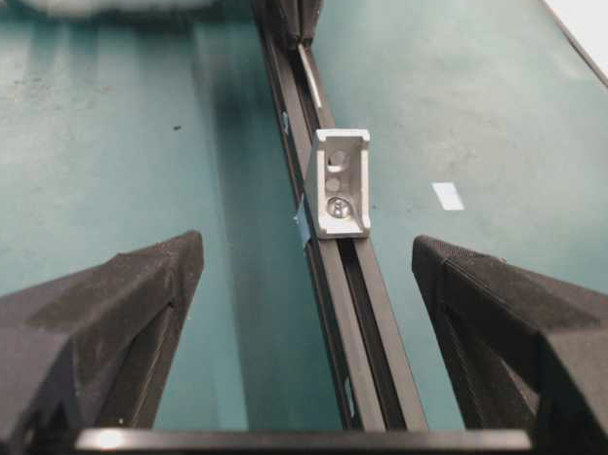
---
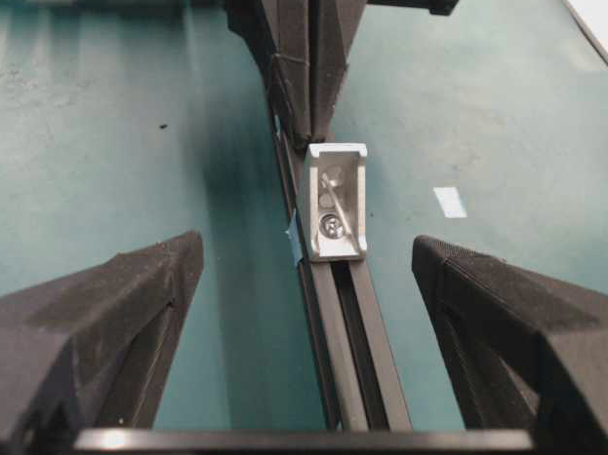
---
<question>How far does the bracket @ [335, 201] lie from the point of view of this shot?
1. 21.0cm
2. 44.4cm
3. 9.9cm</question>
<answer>1</answer>
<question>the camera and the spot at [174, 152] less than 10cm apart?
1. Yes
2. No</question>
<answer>2</answer>
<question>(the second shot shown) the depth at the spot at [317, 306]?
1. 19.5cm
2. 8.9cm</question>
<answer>1</answer>
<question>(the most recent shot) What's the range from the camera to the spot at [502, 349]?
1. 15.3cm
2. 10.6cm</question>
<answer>2</answer>
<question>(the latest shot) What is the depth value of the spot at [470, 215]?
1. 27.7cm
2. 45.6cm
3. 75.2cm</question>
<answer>1</answer>
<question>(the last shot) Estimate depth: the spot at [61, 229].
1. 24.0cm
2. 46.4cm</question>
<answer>1</answer>
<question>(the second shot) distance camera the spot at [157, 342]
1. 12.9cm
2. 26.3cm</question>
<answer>1</answer>
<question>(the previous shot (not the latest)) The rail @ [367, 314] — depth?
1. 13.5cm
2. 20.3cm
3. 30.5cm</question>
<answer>2</answer>
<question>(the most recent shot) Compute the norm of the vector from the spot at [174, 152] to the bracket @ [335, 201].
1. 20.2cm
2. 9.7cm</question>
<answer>2</answer>
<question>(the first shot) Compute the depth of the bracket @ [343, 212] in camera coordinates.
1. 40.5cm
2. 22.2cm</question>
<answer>2</answer>
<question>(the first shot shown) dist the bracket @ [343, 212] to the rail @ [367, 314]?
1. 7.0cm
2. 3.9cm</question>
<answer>2</answer>
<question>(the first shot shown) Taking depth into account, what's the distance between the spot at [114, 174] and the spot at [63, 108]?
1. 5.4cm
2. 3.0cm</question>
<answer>1</answer>
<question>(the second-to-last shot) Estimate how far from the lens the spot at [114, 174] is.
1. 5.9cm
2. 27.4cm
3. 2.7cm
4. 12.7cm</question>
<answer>2</answer>
